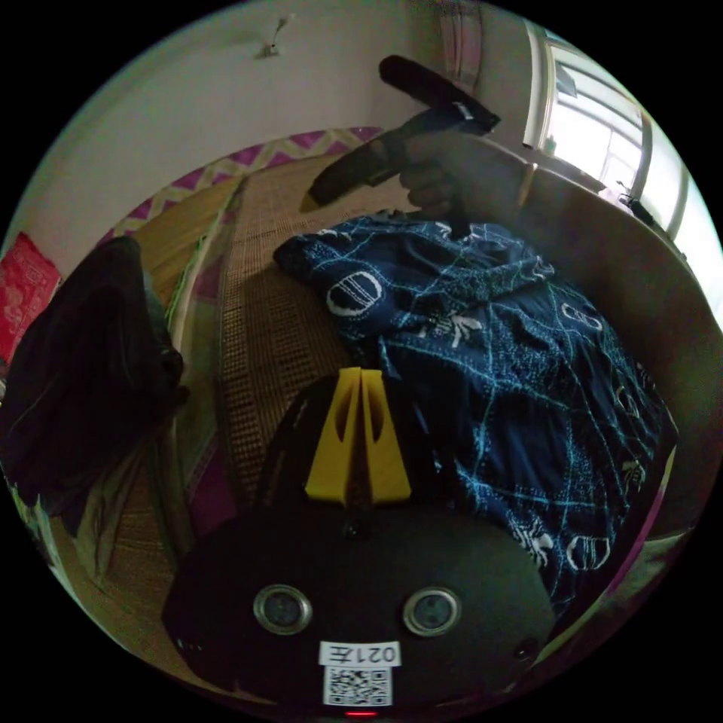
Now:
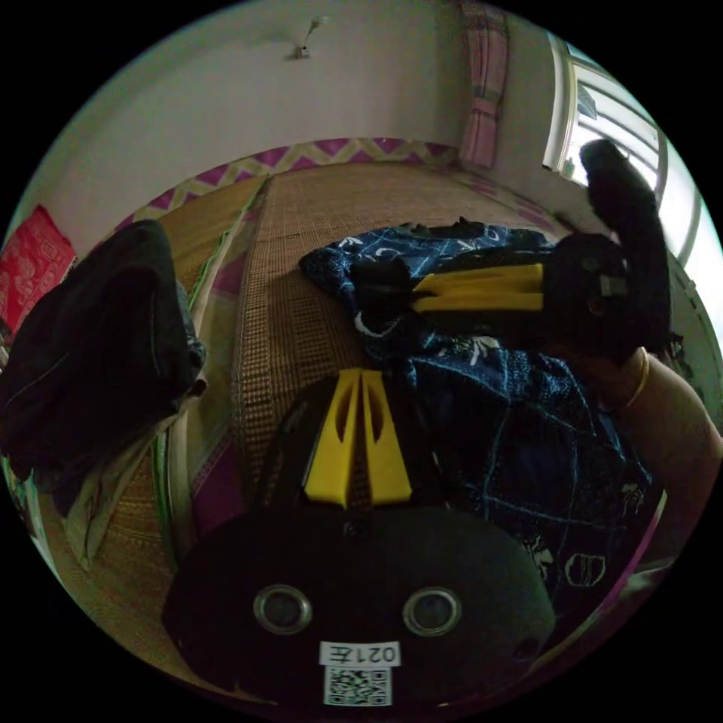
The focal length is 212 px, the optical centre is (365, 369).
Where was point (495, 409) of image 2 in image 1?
[480, 392]
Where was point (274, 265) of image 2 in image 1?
[250, 264]
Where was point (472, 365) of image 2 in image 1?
[454, 348]
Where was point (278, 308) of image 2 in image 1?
[255, 307]
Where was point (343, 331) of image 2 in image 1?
[319, 324]
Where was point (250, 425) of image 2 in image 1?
[234, 427]
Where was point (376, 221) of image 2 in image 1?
[352, 210]
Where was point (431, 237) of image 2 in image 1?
[408, 222]
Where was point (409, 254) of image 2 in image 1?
[385, 238]
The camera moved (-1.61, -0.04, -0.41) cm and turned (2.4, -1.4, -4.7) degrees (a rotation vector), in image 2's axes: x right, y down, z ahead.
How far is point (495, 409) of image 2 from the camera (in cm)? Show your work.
Same point in image 1: (480, 392)
Lens distortion: too large to triangulate
Depth by eye: about 18.1 cm
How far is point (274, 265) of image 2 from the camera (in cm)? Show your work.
Same point in image 1: (250, 264)
Lens distortion: too large to triangulate
Depth by eye: about 31.1 cm
